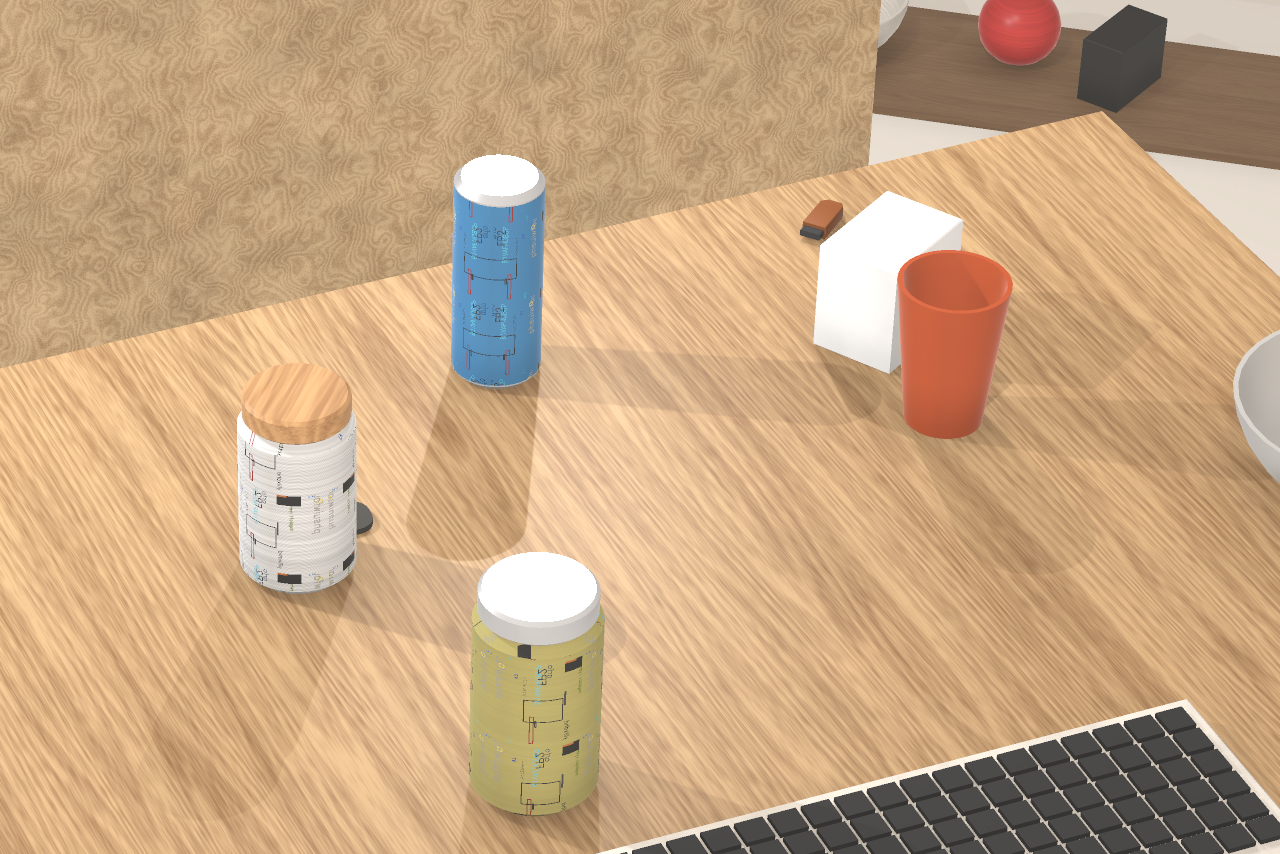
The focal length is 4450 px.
Query: Give me the depth of the spot at pixel (278, 160). (Unit: feet)
Result: ~9.9 feet
Query: Give me the depth of the spot at pixel (1098, 732). (Unit: feet)
Result: ~7.7 feet
Query: What's the spatial distance between the plug at (822, 219) and the jar at (297, 478) (feet)?
Result: ~1.6 feet
Query: Taking the spot at pixel (936, 331) as the reference, how far behind it is the spot at pixel (601, 65) in depth (feet)?
Result: ~1.8 feet
Query: What's the range from the camera to the plug at (822, 219) (feet)?
Result: ~9.1 feet
Query: distance from camera to the jar at (297, 478) (feet)?
Result: ~7.9 feet
